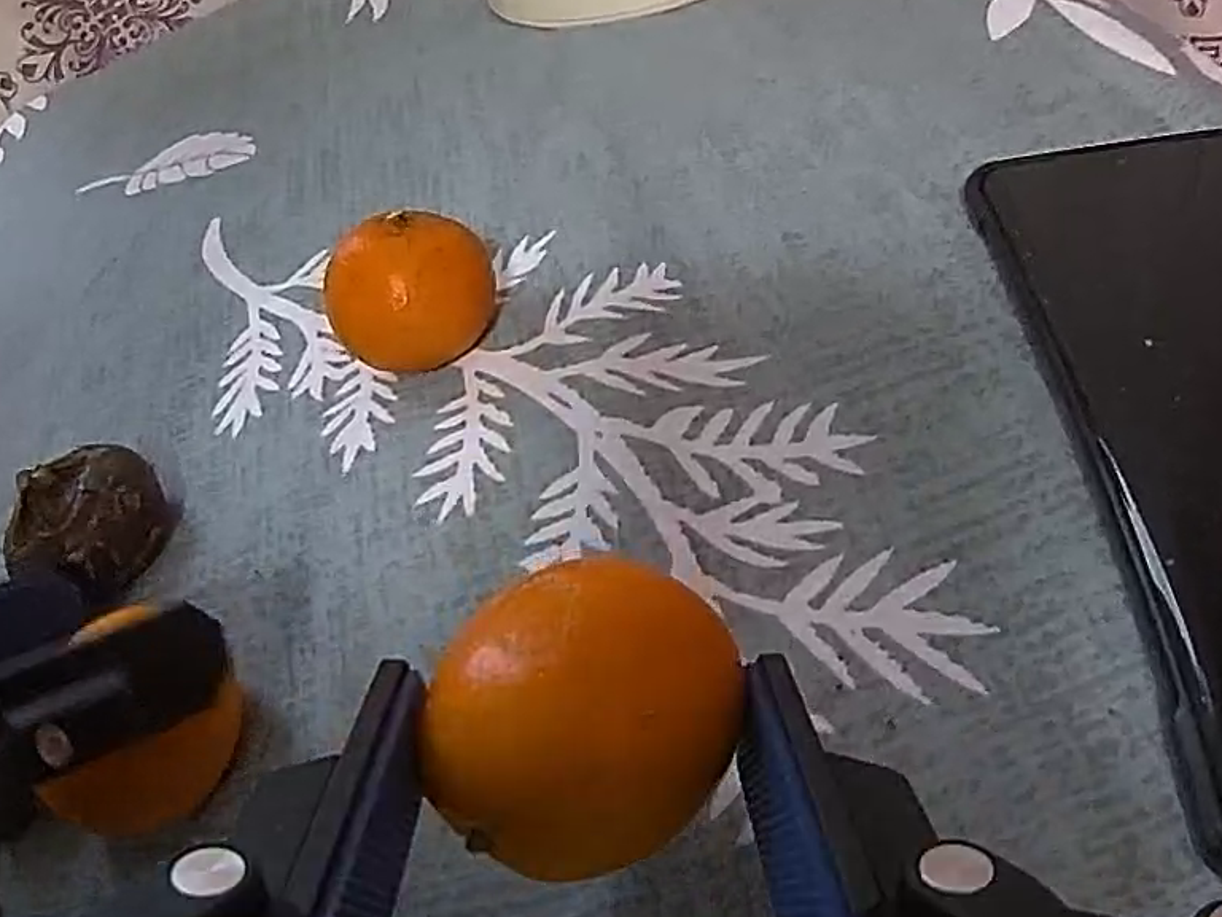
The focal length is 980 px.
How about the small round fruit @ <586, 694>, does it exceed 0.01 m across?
Yes.
